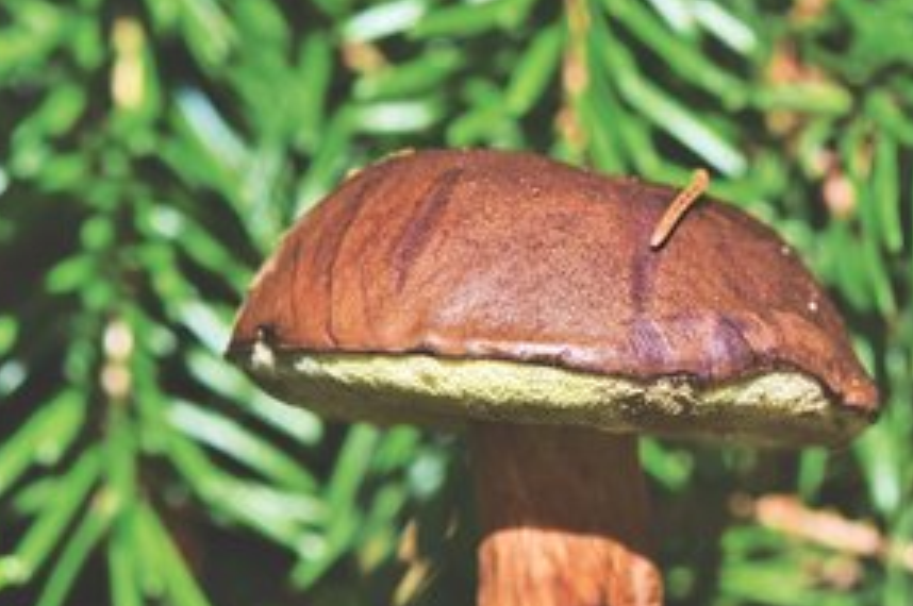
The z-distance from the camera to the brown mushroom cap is 25.1 cm.
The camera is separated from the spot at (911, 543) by 31.6 cm.
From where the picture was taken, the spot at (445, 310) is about 25.2 cm away.
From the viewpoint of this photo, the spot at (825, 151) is 32.0 cm away.
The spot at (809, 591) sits 34.3 cm from the camera.
